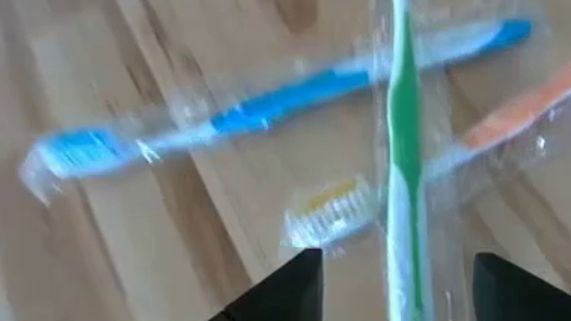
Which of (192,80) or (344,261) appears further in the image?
(192,80)

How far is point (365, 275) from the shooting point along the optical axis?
0.529 feet

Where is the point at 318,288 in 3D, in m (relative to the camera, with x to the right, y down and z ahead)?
(0.007, 0.026, 0.097)

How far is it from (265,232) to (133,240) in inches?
2.07

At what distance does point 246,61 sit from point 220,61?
11mm

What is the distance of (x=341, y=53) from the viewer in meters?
0.192

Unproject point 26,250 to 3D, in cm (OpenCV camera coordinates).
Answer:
(-10.1, 3.6, 20.5)

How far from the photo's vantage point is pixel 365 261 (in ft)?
0.534

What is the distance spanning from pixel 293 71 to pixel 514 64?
0.083 m

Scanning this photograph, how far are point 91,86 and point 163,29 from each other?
3.9 cm

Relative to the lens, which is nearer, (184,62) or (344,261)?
(344,261)

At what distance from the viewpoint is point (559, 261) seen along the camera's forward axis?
0.469 feet

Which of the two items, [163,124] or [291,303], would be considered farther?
[163,124]

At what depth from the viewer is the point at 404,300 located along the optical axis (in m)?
0.150

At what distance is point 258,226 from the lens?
0.179 m

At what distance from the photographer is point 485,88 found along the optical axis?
17.0 centimetres

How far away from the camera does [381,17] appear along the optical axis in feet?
0.629

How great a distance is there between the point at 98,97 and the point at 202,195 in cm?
6.8

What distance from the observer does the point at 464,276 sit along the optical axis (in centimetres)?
15.1

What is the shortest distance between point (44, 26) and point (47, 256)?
107 mm

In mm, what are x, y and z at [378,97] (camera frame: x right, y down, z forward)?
(35, -23, 180)

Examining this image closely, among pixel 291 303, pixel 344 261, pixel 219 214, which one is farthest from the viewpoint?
pixel 219 214

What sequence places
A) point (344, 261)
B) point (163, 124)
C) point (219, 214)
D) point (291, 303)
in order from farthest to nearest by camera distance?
point (163, 124), point (219, 214), point (344, 261), point (291, 303)
